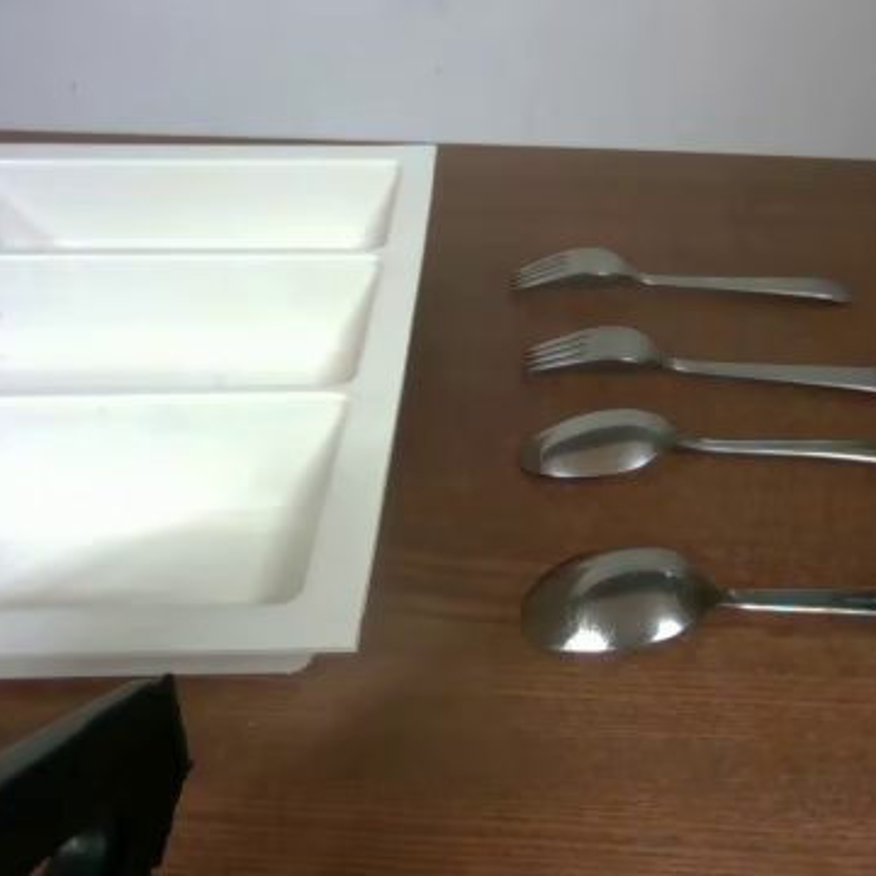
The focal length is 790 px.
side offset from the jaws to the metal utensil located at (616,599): Right: 0.021 m
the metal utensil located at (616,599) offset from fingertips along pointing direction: 0.155 m
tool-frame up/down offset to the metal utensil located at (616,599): Down: 0.095 m
